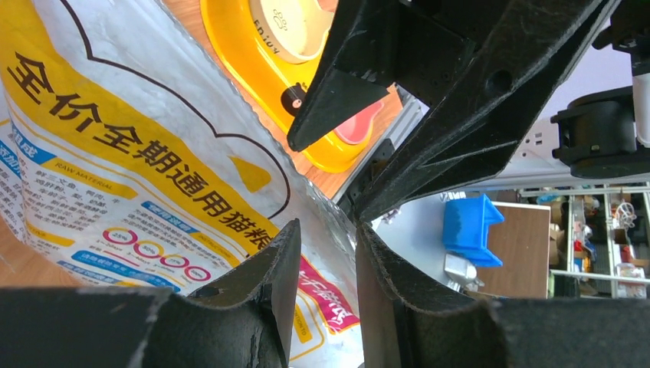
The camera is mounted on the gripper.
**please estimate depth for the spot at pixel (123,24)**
~109 millimetres.

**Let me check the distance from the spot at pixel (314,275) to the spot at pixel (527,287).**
~3592 millimetres.

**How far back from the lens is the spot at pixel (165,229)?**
~190 millimetres.

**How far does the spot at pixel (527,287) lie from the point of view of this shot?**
~3122 millimetres.

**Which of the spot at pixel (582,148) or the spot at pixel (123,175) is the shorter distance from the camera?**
The spot at pixel (123,175).

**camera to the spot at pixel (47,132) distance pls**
~135 millimetres.

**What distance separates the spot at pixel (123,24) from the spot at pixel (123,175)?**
~74 millimetres.

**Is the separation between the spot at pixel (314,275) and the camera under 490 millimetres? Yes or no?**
Yes.

